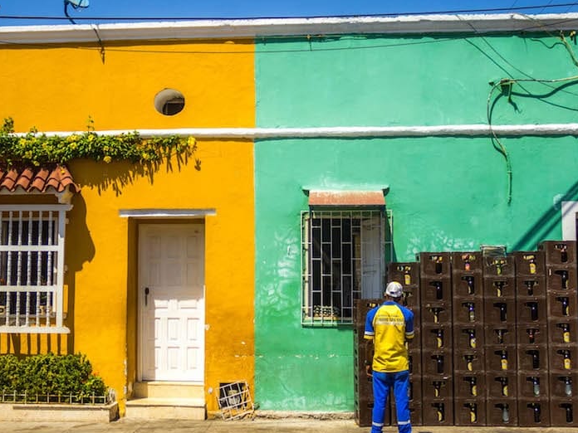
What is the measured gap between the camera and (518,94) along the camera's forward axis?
875 cm

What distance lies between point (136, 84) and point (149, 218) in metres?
1.82

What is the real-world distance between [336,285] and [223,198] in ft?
6.11

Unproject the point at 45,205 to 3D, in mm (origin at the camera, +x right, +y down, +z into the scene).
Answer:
(-3160, -145, 8503)

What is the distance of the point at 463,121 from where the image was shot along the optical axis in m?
8.73

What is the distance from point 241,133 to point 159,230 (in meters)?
1.78

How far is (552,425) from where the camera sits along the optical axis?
25.8 ft

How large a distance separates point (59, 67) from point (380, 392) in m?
5.95

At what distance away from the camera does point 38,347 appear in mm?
8566

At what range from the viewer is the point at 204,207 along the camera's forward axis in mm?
8662

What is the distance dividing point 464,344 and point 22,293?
19.0ft

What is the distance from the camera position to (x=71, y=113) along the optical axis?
29.1 ft

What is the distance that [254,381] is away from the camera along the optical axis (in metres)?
8.50

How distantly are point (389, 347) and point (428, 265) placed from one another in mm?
1418

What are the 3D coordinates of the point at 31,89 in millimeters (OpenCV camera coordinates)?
(-3498, -1729, 8915)

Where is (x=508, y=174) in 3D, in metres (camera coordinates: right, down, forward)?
(2.84, -0.54, 8.65)

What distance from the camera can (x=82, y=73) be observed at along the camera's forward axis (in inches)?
351

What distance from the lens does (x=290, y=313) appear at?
855 centimetres
